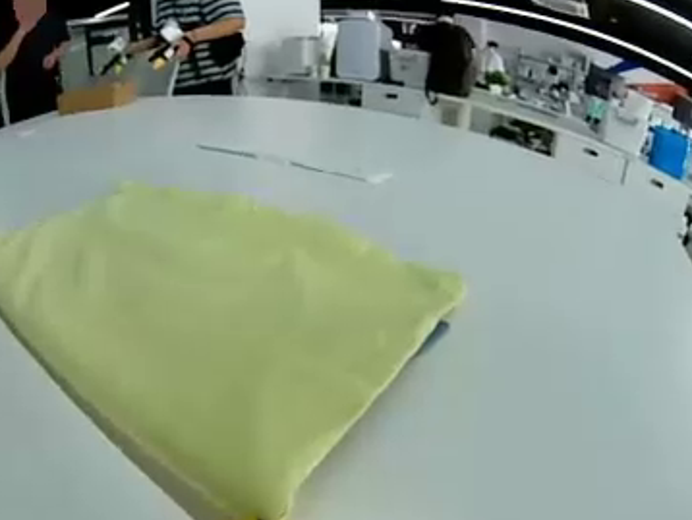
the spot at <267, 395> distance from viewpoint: 15.5cm.
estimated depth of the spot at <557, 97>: 487.0cm.
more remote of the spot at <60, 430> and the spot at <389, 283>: The spot at <389, 283>.
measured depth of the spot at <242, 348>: 17.9cm.
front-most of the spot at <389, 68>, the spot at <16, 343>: The spot at <16, 343>.
